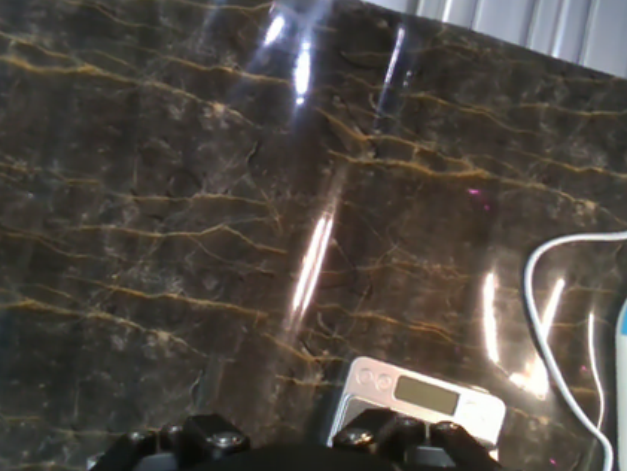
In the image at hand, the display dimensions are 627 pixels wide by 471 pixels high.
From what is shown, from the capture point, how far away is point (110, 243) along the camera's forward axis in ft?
1.340

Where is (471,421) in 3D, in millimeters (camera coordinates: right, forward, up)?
(100, 430, -118)

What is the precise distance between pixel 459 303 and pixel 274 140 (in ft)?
0.523

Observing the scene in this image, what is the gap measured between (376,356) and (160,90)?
0.215 m

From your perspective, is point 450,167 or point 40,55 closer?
point 40,55

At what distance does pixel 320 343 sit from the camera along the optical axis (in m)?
0.426

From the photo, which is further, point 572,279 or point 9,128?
point 572,279

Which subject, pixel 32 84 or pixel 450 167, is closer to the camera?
pixel 32 84

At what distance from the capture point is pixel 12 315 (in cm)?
40.0

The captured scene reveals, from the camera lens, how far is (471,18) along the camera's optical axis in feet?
1.468

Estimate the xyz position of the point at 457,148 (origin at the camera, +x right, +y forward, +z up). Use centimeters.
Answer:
(9.5, 44.2, 5.7)

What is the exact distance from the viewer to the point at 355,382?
0.419 meters

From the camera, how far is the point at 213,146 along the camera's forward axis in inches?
16.46

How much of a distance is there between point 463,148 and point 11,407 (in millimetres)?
323

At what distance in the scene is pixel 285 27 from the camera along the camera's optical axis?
1.401 feet

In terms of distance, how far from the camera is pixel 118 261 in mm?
409

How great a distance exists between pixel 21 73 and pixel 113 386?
7.72 inches

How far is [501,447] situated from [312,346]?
0.467ft

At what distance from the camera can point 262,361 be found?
420 millimetres

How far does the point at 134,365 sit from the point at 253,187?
0.431 ft

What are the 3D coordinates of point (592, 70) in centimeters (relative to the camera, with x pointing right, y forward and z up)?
(18.8, 45.8, 11.1)
